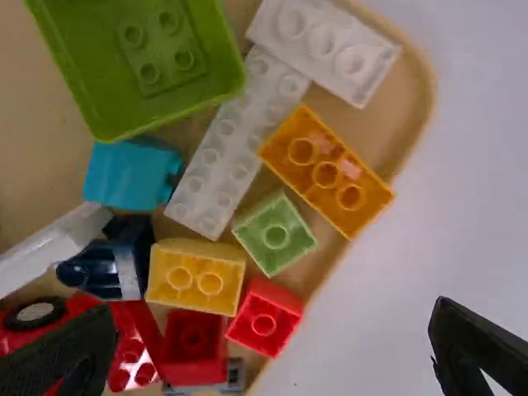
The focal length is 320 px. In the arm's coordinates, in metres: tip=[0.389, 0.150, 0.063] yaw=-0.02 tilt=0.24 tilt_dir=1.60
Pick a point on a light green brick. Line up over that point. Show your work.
Light green brick: at (275, 234)
Spot straight below the gripper: (274, 240)
Error right in the image: about 0.001 m
Error up in the image: about 0.002 m
Image right, in the arm's axes = (cos(yaw), sin(yaw)) = (cos(-0.02), sin(-0.02)) = (1.000, -0.020)
Image up, in the arm's axes = (-sin(yaw), cos(yaw)) = (0.020, 1.000)
Move = error right * image right + error up * image up = 0.001 * (1.000, -0.020) + 0.002 * (0.020, 1.000) = (0.001, 0.002) m
Goal = tip + move = (0.389, 0.150) + (0.001, 0.002) = (0.390, 0.152) m
Distance to move = sqrt(0.001^2 + 0.002^2) = 0.002 m
Lined up already (within 0.02 m)? 0.002 < 0.02, so yes
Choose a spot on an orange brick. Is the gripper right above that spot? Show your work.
Orange brick: at (327, 173)
Spot straight below the gripper: (274, 240)
Error right in the image: about 0.026 m
Error up in the image: about 0.034 m
Image right, in the arm's axes = (cos(yaw), sin(yaw)) = (cos(-0.02), sin(-0.02)) = (1.000, -0.020)
Image up, in the arm's axes = (-sin(yaw), cos(yaw)) = (0.020, 1.000)
Move = error right * image right + error up * image up = 0.026 * (1.000, -0.020) + 0.034 * (0.020, 1.000) = (0.027, 0.033) m
Goal = tip + move = (0.389, 0.150) + (0.027, 0.033) = (0.416, 0.183) m
Distance to move = sqrt(0.027^2 + 0.033^2) = 0.043 m
Lined up (within 0.02 m)? 0.043 >= 0.02, so no
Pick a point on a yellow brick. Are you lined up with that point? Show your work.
Yellow brick: at (196, 276)
Spot straight below the gripper: (274, 240)
Error right in the image: about -0.040 m
Error up in the image: about -0.020 m
Image right, in the arm's axes = (cos(yaw), sin(yaw)) = (cos(-0.02), sin(-0.02)) = (1.000, -0.020)
Image up, in the arm's axes = (-sin(yaw), cos(yaw)) = (0.020, 1.000)
Move = error right * image right + error up * image up = -0.040 * (1.000, -0.020) + (-0.020) * (0.020, 1.000) = (-0.040, -0.019) m
Goal = tip + move = (0.389, 0.150) + (-0.040, -0.019) = (0.349, 0.131) m
Distance to move = sqrt((-0.040)^2 + (-0.019)^2) = 0.044 m
Lined up (within 0.02 m)? 0.044 >= 0.02, so no
